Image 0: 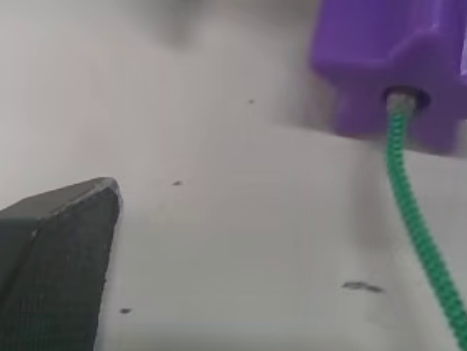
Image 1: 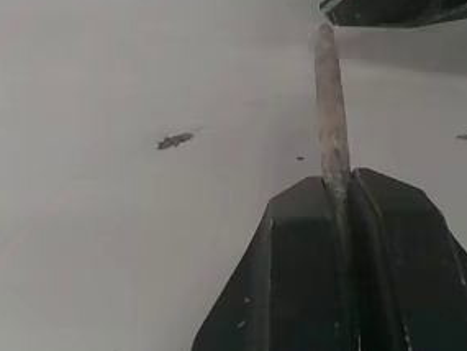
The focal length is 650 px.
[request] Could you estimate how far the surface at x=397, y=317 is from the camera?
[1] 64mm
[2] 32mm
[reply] [1] 64mm
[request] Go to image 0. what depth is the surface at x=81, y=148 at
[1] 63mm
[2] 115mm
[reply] [2] 115mm
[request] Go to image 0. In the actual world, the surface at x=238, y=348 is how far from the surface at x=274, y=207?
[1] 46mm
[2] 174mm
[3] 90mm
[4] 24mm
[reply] [4] 24mm
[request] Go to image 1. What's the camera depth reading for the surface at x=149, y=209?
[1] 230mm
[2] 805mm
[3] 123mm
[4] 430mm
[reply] [3] 123mm
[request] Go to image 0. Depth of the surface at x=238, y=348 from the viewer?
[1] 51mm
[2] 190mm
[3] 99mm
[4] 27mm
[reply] [3] 99mm
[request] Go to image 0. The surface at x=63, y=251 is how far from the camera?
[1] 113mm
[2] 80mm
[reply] [2] 80mm
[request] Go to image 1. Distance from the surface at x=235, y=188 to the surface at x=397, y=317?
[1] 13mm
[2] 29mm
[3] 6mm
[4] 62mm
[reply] [4] 62mm
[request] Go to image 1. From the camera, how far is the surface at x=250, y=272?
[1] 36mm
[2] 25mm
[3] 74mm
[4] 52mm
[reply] [3] 74mm
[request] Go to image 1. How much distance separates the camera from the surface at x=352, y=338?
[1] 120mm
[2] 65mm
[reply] [2] 65mm
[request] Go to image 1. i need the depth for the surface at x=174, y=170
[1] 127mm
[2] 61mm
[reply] [1] 127mm
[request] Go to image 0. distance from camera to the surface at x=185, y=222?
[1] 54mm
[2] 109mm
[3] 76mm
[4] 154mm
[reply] [2] 109mm
